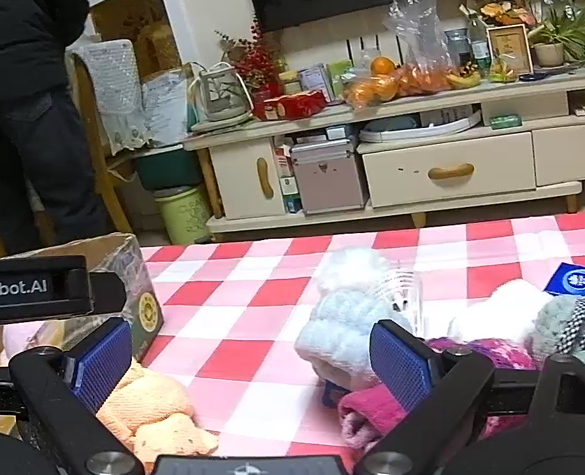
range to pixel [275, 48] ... 1565 mm
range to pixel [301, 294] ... 442 mm
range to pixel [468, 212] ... 1376 mm
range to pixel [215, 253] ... 582 mm
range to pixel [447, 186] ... 1310 mm
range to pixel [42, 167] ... 990 mm
